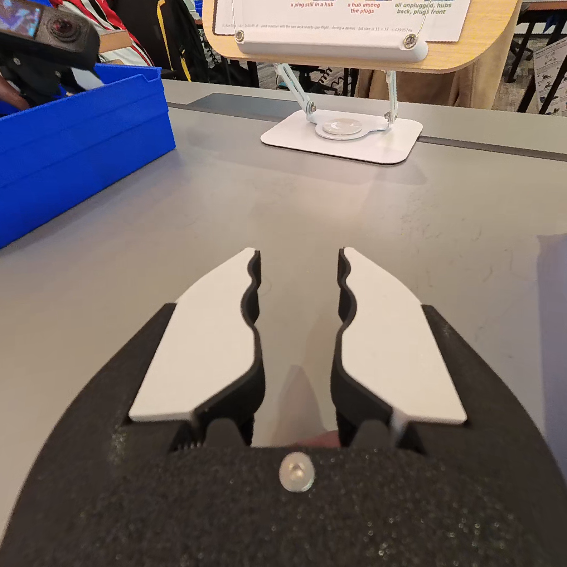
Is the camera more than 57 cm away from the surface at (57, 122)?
no
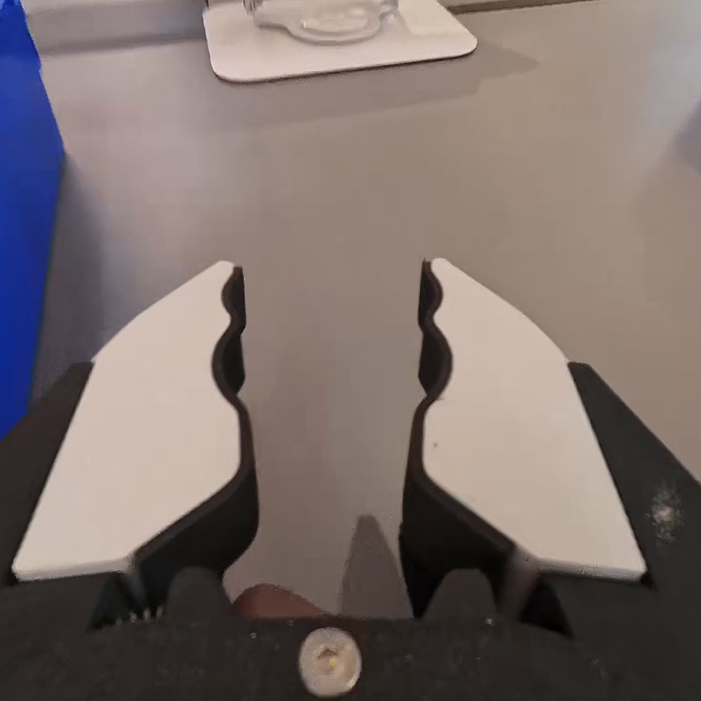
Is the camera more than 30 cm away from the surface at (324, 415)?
no
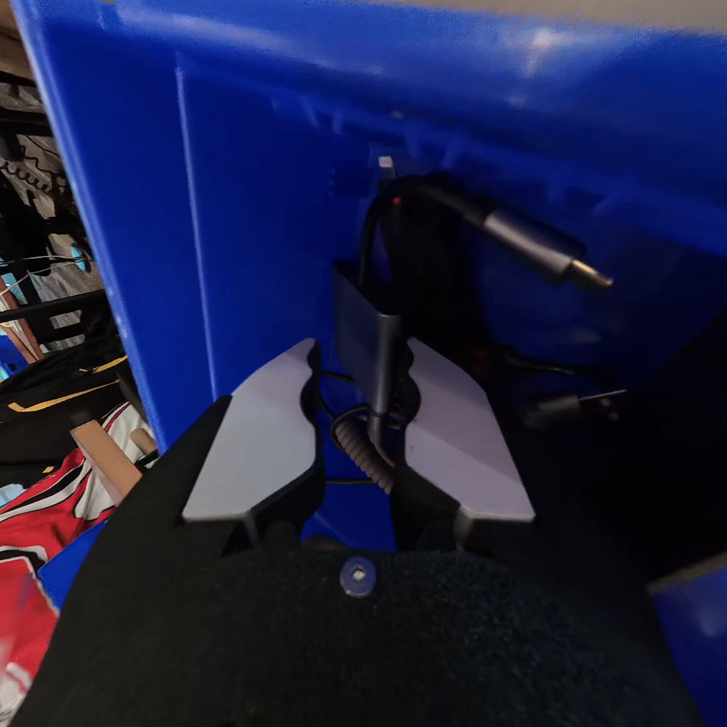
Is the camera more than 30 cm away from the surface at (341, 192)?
no
